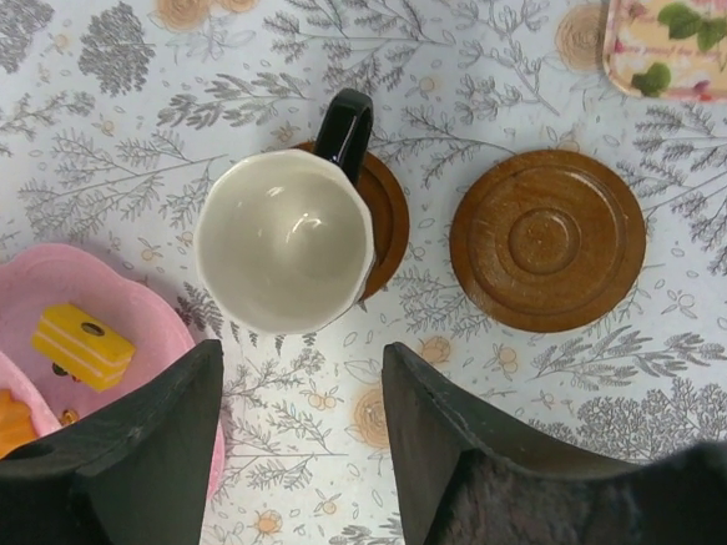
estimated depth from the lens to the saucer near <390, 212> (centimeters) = 34.5
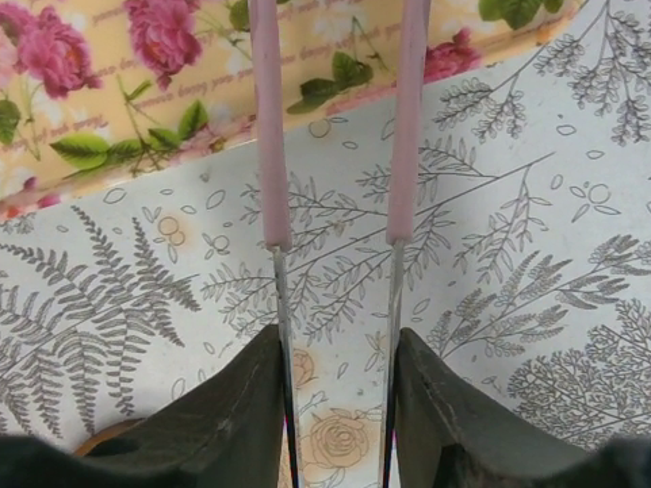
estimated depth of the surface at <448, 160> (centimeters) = 23.7
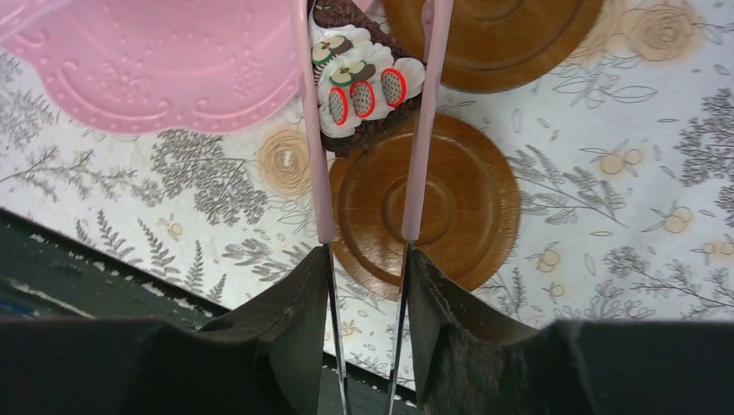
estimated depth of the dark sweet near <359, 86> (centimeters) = 12.4
